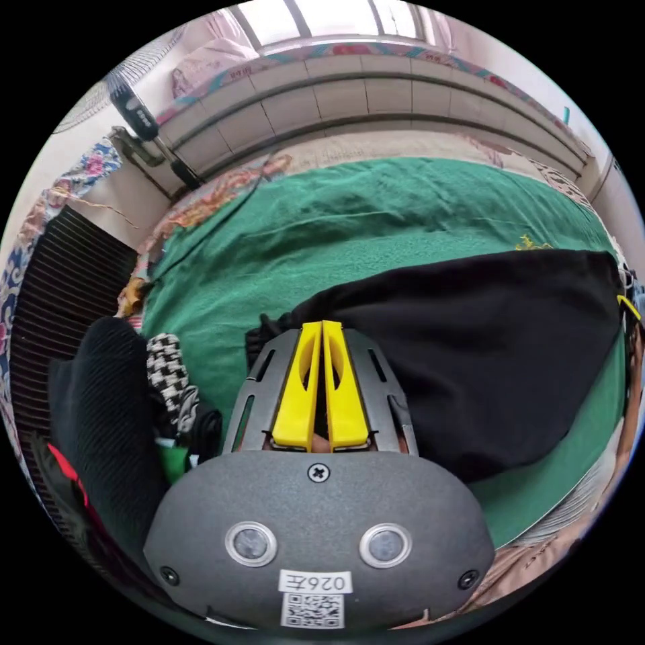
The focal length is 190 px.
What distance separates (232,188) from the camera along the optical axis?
0.483 m

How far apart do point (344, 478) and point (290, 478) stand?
0.62 inches

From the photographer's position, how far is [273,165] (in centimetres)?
49.1

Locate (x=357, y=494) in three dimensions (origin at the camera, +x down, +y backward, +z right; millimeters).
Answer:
(46, -40, 9)

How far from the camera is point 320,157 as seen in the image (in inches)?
17.22

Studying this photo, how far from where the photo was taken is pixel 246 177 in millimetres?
498

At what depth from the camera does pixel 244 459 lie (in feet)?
0.157

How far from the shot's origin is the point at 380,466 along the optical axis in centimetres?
4.7

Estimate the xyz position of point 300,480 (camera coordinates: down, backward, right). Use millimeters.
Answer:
(44, -44, -7)

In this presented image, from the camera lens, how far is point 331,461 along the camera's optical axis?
0.049 meters

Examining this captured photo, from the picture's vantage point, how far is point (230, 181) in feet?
1.637

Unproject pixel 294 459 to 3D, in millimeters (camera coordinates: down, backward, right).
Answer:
(40, -49, -9)

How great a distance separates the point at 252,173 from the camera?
49.9 cm
